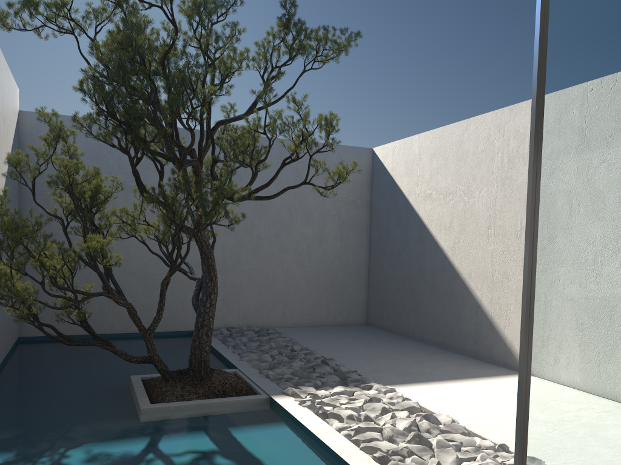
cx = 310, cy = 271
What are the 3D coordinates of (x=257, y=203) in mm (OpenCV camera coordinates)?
(-758, -976, 7659)

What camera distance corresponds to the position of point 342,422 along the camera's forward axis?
3.81 metres

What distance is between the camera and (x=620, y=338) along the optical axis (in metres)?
2.23

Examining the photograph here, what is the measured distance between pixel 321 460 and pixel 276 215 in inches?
197

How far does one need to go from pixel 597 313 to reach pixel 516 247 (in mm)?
3533

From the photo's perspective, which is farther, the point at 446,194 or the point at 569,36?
the point at 446,194

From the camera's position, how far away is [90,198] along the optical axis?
14.8 feet

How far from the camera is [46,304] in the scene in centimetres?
338

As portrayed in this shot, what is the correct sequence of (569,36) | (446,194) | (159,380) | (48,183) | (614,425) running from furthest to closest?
(446,194)
(159,380)
(48,183)
(614,425)
(569,36)

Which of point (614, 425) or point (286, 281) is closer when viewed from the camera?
point (614, 425)

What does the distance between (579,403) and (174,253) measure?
19.4ft

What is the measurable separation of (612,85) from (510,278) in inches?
145

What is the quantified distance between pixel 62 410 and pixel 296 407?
1736 millimetres

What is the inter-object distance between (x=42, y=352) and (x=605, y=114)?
231 inches

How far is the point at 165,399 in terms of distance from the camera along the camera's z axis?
4.19m

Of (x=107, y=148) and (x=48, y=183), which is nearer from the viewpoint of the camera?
(x=48, y=183)

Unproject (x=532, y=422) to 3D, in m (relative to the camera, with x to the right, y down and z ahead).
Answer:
(0.86, 0.59, 2.07)

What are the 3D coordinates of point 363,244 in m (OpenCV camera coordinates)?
(0.83, -0.41, 8.36)

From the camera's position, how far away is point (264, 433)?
3.64 metres

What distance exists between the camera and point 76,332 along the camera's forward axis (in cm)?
684

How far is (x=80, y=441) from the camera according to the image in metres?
3.41

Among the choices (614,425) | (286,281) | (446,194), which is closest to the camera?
(614,425)

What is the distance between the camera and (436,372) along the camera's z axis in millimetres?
5357
